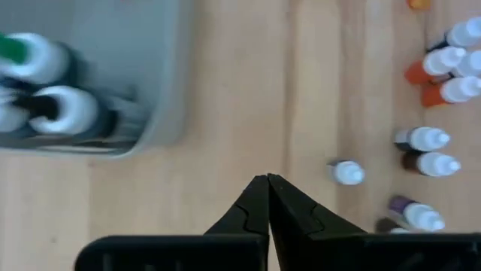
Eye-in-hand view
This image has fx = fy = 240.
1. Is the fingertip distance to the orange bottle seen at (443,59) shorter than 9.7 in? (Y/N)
Y
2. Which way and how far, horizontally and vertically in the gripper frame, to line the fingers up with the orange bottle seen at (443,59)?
right: 5.4 in, up: 1.9 in
